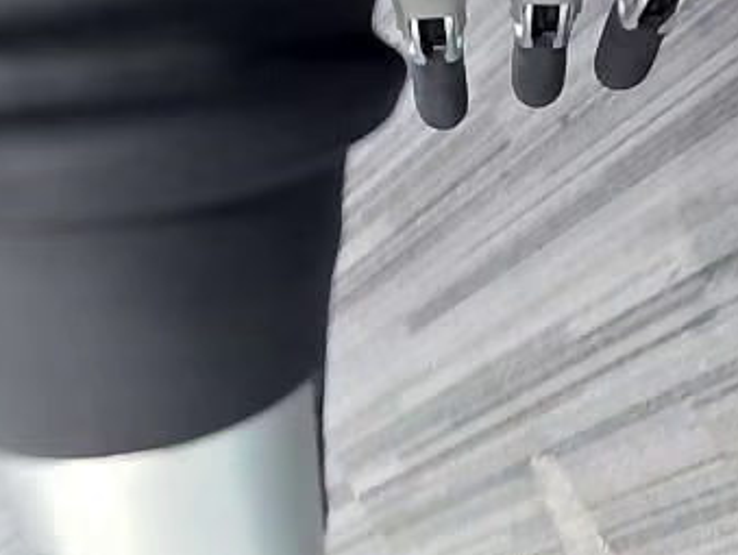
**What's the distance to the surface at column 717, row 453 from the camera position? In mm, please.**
597 mm from the camera.

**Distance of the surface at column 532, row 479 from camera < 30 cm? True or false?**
False

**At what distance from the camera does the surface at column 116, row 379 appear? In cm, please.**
6.9 cm from the camera.

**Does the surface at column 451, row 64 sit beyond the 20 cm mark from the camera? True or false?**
False

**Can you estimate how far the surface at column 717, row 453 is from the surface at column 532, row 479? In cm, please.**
Straight line: 20.5 cm.

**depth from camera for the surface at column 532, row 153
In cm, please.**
The surface at column 532, row 153 sits about 63.4 cm away.

